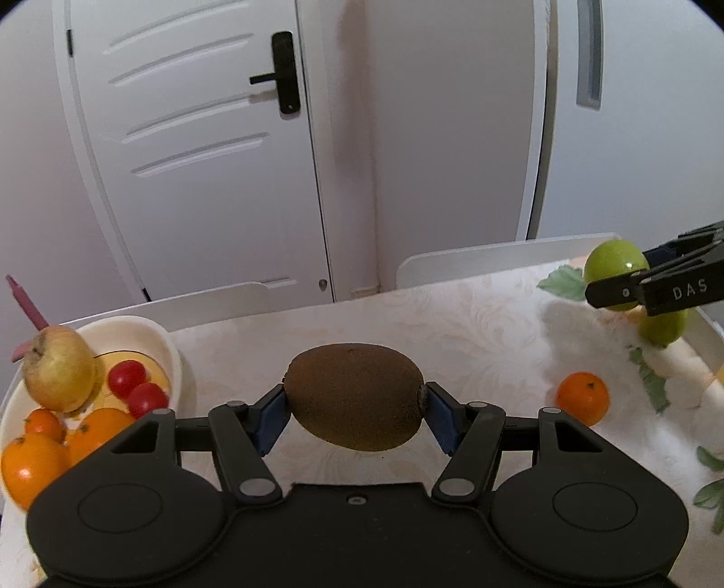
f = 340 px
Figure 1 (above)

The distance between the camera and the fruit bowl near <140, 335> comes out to 24.3 cm.
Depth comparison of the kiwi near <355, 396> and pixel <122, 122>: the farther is pixel <122, 122>.
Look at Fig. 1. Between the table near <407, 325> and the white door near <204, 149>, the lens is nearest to the table.
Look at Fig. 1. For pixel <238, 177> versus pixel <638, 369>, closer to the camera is pixel <638, 369>.
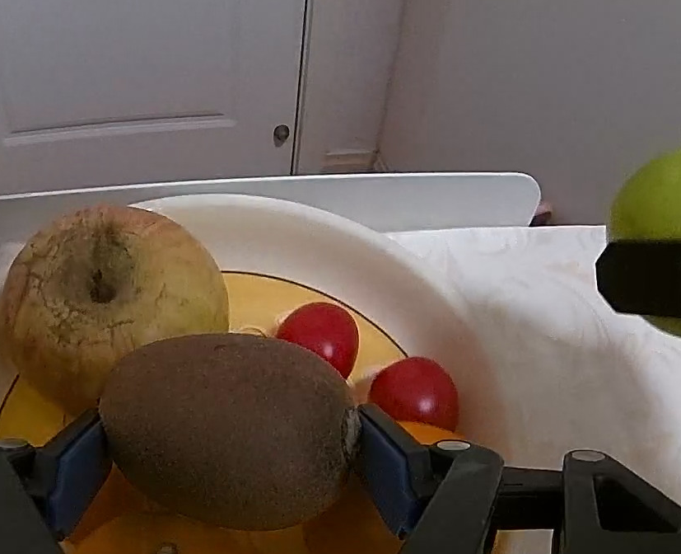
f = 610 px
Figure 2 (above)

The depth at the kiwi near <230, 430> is 12.2 cm.
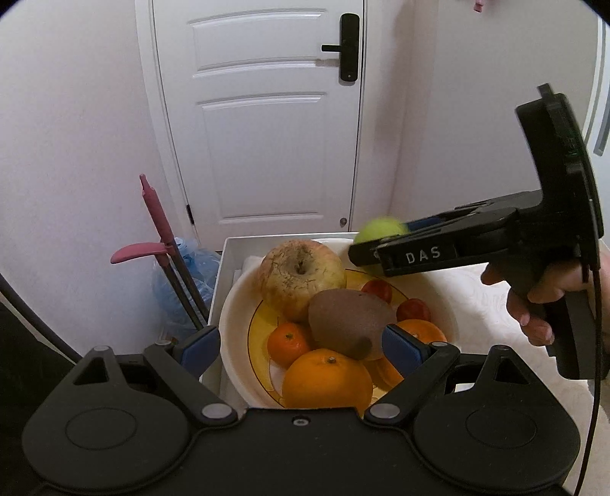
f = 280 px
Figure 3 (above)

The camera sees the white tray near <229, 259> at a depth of 27.0 cm.
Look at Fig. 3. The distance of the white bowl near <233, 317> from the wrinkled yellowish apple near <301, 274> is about 6.6 cm.
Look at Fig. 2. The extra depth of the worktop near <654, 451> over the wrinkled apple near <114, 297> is 7.1 cm.
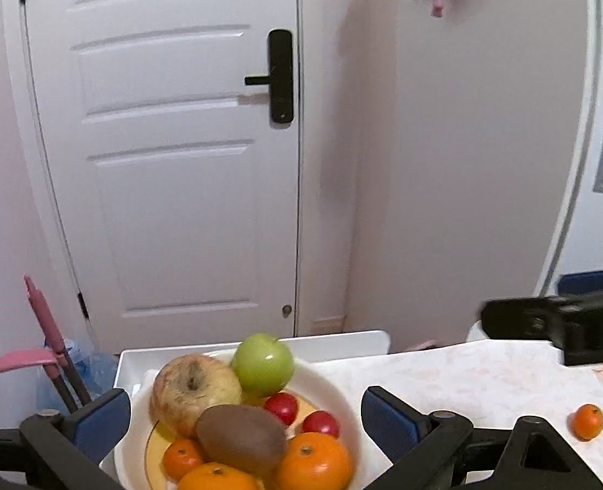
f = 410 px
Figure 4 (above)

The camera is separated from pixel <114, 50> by 94.3 cm.
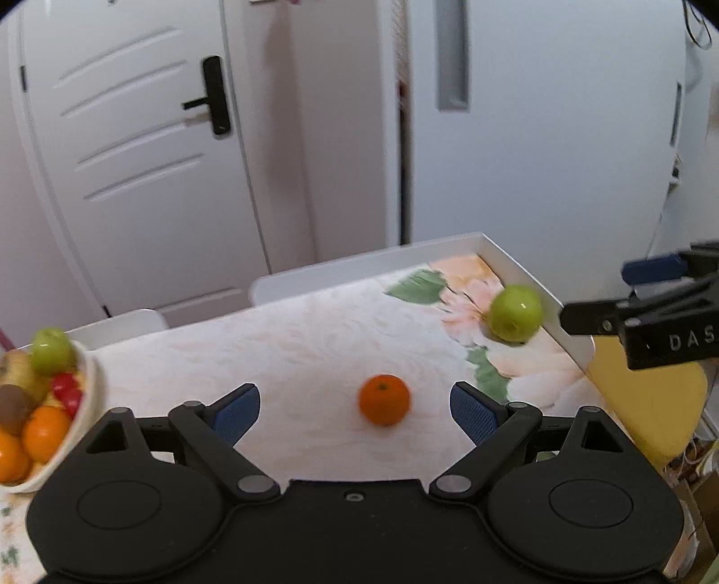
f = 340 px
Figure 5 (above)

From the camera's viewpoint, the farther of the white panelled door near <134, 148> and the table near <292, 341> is the white panelled door.
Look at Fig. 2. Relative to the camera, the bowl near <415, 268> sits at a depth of 23.1 cm.
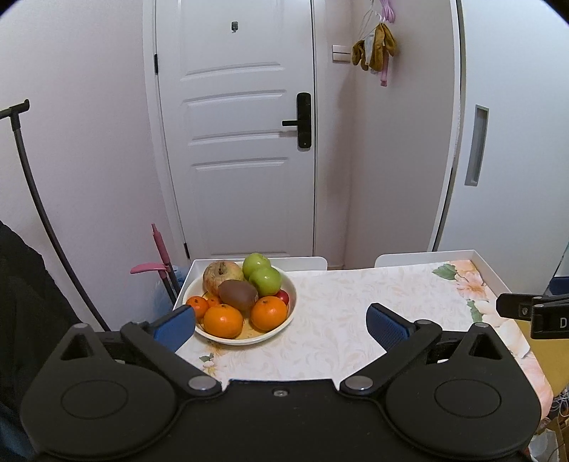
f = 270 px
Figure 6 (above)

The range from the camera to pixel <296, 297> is 43.3 cm.
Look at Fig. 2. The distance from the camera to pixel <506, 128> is 83.8 cm.
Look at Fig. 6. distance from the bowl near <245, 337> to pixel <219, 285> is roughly 9.3 cm
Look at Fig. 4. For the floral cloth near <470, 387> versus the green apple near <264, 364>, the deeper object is the floral cloth.
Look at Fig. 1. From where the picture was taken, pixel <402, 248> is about 94.1 cm away.
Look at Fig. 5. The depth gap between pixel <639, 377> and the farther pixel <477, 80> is 13.8 cm.
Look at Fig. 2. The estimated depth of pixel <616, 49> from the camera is 58.3 cm.
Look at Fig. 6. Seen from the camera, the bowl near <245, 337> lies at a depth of 39.3 cm.
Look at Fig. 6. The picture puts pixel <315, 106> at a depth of 112.6 cm.
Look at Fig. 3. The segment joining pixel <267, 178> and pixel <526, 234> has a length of 114.1 cm.
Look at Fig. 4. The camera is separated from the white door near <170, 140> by 109.9 cm.
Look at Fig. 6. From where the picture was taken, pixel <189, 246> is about 152.3 cm away.
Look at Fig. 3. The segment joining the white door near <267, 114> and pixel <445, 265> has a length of 102.9 cm.
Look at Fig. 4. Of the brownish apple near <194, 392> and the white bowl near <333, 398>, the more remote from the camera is the white bowl.
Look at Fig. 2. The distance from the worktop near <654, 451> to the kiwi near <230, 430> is 19.6 cm.
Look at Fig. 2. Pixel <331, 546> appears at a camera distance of 14.5 cm.
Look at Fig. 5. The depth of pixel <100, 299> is 110.9 cm.
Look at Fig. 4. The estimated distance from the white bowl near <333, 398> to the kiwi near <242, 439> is 11.2 cm.
